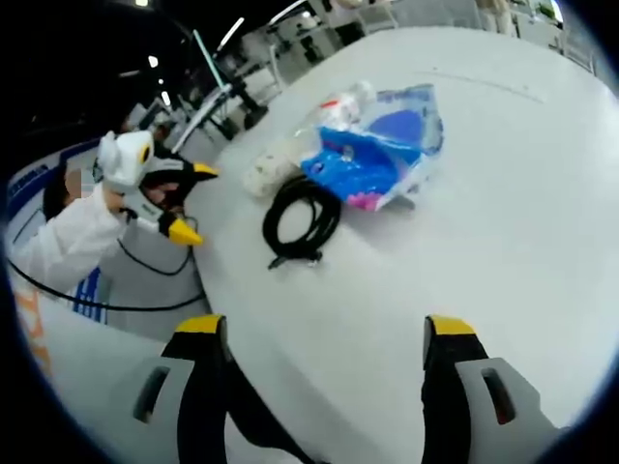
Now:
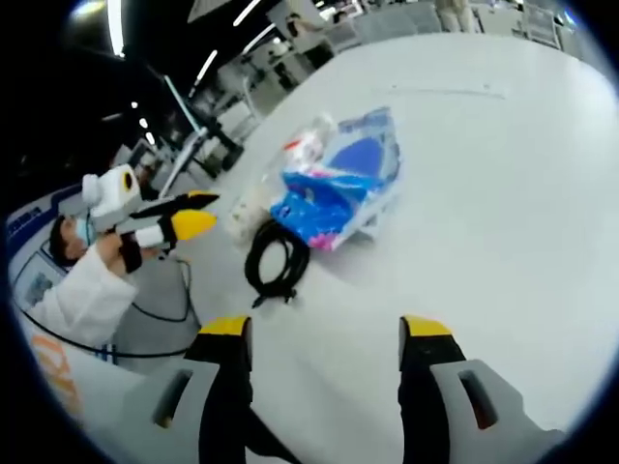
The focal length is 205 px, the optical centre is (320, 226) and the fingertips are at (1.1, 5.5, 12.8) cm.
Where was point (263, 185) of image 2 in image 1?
[295, 139]
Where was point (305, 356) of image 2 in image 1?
[326, 324]
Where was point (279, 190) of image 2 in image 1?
[312, 146]
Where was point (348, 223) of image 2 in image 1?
[394, 184]
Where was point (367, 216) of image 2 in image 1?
[411, 182]
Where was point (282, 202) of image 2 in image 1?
[315, 158]
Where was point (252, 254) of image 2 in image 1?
[272, 212]
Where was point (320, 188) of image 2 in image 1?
[363, 146]
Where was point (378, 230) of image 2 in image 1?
[419, 199]
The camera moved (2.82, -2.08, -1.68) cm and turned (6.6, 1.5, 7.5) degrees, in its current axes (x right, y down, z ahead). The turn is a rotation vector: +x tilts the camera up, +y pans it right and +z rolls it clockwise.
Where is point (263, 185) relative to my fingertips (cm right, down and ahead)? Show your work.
Match in image 1: (295, 139)
Lens distortion: small
Without the rotation = (295, 139) rotated by (-6.6, -1.5, -7.5) degrees = (281, 169)
Parallax in x = 281 - 263 = 18 px
Pixels from centre = 281 - 320 = -39 px
Depth = (focal length * move right - pixels from centre * move ahead) / parallax = (205 * 2.82 - (-39) * (-1.68)) / 18 = (578.1 - 65.52) / 18 = 512.58 / 18 = 28.5 cm
Right of the camera ≈ -8.3 cm
Down from the camera ≈ -6.0 cm
From the fingertips = (right, down, depth) - fingertips = (-8.3, -6.0, 28.5) - (1.1, 5.5, 12.8) = (-9.4, -11.5, 15.7) cm
Between the fingers? no
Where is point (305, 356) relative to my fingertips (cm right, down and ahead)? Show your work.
Match in image 1: (326, 324)
Lens distortion: too large to triangulate
Estimated depth ≈ 18.0 cm
Right of the camera ≈ -1.6 cm
Down from the camera ≈ 13.4 cm
From the fingertips = (right, down, depth) - fingertips = (-1.6, 13.4, 18.0) - (1.1, 5.5, 12.8) = (-2.7, 7.9, 5.2) cm
Between the fingers? no
